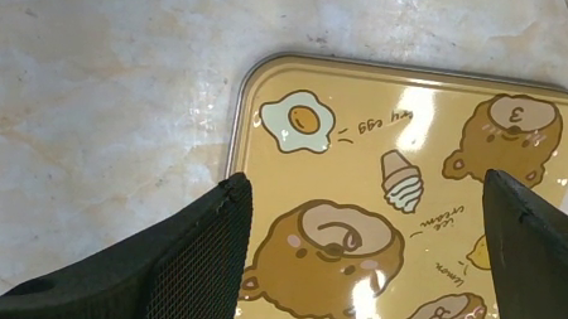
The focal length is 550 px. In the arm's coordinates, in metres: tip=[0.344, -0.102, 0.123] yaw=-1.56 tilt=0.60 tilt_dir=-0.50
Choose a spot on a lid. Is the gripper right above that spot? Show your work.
Lid: pixel (371, 143)
Going straight down, the gripper lands at: (298, 87)
Offset right in the image: about 0.034 m
Offset up in the image: about -0.031 m
Image right, in the arm's axes = (cos(yaw), sin(yaw)) = (cos(-1.56), sin(-1.56)) = (0.011, -1.000)
Image up, in the arm's axes = (-sin(yaw), cos(yaw)) = (1.000, 0.011)
Move = offset right * image right + offset up * image up = 0.034 * (0.011, -1.000) + (-0.031) * (1.000, 0.011) = (-0.031, -0.034) m
New position = tip + move = (0.344, -0.102) + (-0.031, -0.034) = (0.313, -0.136) m
Length of the move = sqrt((-0.031)^2 + (-0.034)^2) = 0.046 m
Lined up (within 0.02 m)? 0.046 >= 0.02, so no
